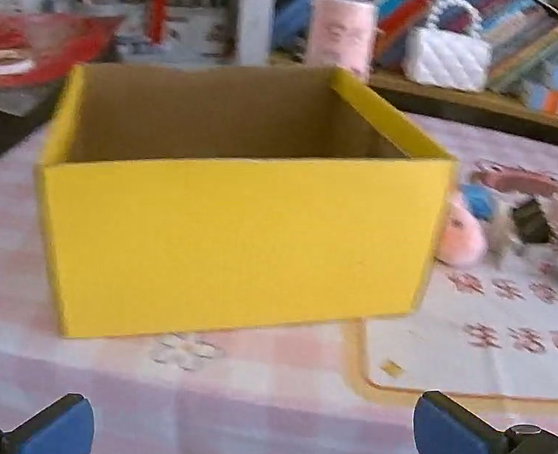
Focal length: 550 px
Please tell me whether the point at (91, 328) or the point at (98, 105) is farther from the camera. -> The point at (98, 105).
Measured from the camera, is the point at (25, 211) farther than the point at (143, 266)? -> Yes.
Compute the depth of the point at (232, 179) in camera coordinates. -> About 28.3 cm.
Based on this photo, what's the distance between the point at (122, 112) and the point at (232, 179)? -> About 22.0 cm.
